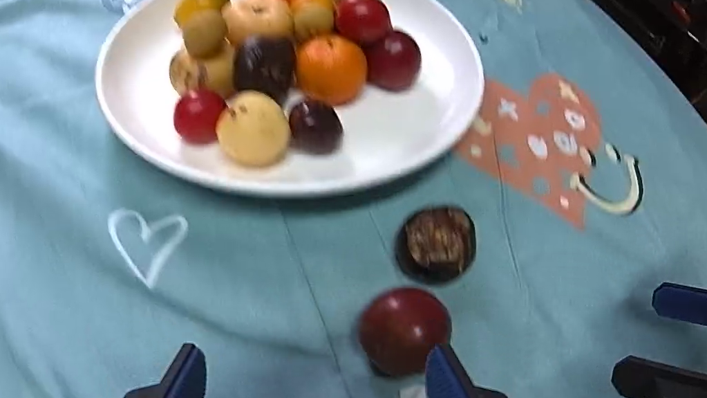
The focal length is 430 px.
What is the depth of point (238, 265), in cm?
20.7
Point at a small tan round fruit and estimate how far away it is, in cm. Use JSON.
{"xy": [254, 133], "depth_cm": 20.5}
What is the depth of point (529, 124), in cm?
26.5
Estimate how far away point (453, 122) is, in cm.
23.0
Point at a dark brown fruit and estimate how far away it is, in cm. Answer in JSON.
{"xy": [404, 324], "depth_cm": 16.7}
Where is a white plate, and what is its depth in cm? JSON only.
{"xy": [397, 133], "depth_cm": 24.8}
